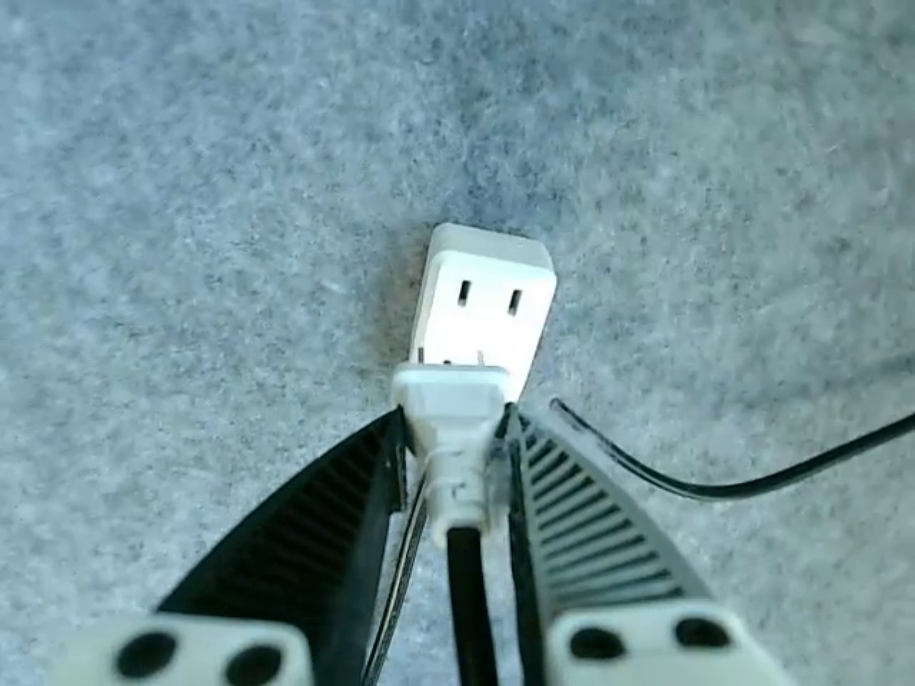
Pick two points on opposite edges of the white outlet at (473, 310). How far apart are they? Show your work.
True span ~ 3.1 cm
Endpoints: (418, 298), (543, 325)
Span in the image = sqrt((543 - 418)**2 + (325 - 298)**2) = 128 px
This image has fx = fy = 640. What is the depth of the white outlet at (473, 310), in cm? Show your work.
Depth = focal length * true span / span in the image = 640 * 3.1 / 128 = 15.5 cm
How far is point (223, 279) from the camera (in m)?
0.165
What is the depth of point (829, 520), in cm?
21.4
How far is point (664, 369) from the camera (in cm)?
18.5
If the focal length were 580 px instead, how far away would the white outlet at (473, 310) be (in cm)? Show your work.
Depth = focal length * true span / span in the image = 580 * 3.1 / 128 = 14.0 cm
